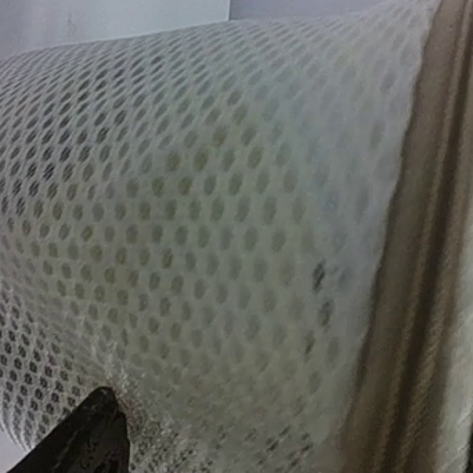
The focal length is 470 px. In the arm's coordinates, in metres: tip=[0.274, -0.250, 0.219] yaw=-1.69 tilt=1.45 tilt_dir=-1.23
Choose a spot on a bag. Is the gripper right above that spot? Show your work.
Bag: pixel (186, 220)
Where the gripper would land: (25, 378)
Error right in the image ≈ -0.018 m (as if seen from straight overhead; perspective puts the point's pixel right of the landing spot)
Error up in the image ≈ 0.044 m
Image right, in the arm's axes = (cos(yaw), sin(yaw)) = (cos(-1.69), sin(-1.69)) = (-0.119, -0.993)
Image up, in the arm's axes = (-sin(yaw), cos(yaw)) = (0.993, -0.119)
Move = error right × image right + error up × image up = -0.018 × (-0.119, -0.993) + 0.044 × (0.993, -0.119) = (0.046, 0.013) m
Goal = tip + move = (0.274, -0.250) + (0.046, 0.013) = (0.320, -0.237) m
Distance to move = √(0.046² + 0.013²) = 0.048 m
Lined up (within 0.02 m)? 0.048 ≥ 0.02, so no
